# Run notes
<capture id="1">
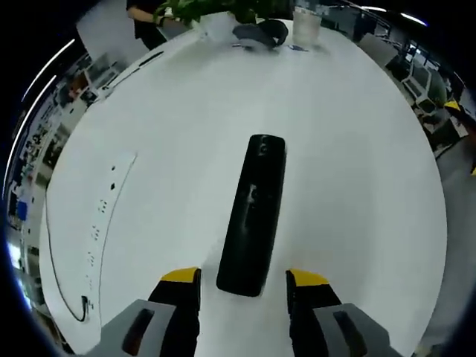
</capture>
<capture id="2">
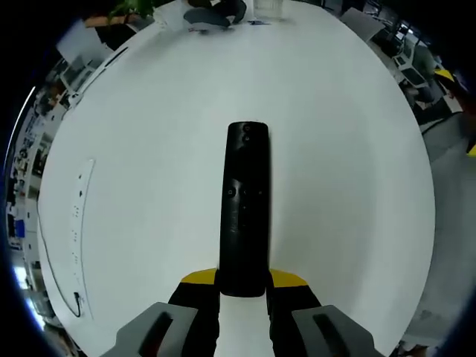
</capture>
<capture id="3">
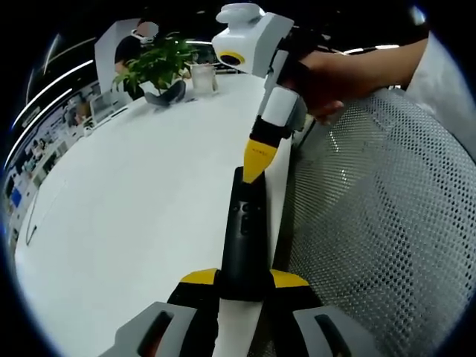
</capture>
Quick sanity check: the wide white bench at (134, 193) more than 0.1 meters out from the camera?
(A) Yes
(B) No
(A)
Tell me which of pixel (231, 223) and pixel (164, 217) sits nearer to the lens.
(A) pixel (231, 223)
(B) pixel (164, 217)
(A)
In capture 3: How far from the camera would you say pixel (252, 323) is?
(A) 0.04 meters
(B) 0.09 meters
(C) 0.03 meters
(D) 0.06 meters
(B)
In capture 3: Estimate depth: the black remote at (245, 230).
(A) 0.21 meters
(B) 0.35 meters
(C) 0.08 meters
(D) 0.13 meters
(D)
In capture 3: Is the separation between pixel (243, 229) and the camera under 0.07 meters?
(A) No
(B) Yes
(A)
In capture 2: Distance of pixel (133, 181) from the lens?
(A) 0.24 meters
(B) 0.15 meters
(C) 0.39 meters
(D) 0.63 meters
(B)
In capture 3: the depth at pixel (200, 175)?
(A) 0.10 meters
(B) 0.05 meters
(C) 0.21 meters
(C)
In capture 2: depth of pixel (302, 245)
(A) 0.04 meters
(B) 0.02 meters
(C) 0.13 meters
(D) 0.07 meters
(C)
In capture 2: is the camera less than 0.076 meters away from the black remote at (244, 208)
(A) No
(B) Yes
(A)
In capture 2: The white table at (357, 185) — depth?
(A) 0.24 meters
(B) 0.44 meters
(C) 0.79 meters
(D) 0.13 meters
(D)
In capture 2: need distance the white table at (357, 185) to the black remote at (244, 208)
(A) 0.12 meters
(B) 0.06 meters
(A)
